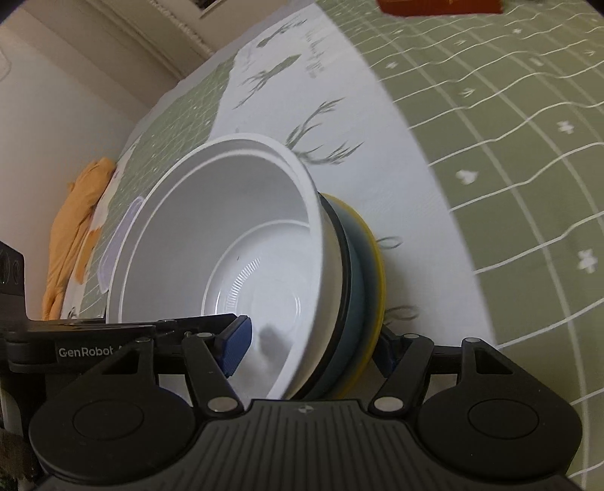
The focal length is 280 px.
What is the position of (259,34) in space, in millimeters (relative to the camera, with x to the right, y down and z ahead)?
(-155, -739, 720)

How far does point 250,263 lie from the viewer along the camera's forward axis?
0.516ft

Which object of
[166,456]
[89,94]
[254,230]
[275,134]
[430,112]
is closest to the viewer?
[166,456]

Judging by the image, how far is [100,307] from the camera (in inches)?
18.37

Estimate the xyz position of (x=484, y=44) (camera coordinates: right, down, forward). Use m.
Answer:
(0.215, -0.254, 0.213)

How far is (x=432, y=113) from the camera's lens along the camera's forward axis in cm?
21.7

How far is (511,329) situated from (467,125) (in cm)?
16.8

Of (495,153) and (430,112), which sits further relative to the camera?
(430,112)

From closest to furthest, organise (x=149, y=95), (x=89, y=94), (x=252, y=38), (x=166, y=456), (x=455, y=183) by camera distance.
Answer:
(x=166, y=456)
(x=455, y=183)
(x=252, y=38)
(x=89, y=94)
(x=149, y=95)

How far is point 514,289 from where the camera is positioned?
0.427 ft

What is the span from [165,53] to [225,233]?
2397mm

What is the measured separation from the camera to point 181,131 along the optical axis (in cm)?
61.9

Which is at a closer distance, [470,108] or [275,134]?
[470,108]

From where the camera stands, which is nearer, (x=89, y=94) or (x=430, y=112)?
(x=430, y=112)

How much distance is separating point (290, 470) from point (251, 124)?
0.436 meters

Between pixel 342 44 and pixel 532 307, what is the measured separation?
1.539ft

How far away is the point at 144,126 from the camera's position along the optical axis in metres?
1.111

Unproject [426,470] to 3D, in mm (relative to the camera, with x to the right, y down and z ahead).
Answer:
(21, 37, 35)

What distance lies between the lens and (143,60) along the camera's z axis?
63.08 inches

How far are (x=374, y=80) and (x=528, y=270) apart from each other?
0.272 m

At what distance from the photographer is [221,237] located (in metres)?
0.158

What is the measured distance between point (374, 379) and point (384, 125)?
21.9cm

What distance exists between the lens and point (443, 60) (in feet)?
0.781
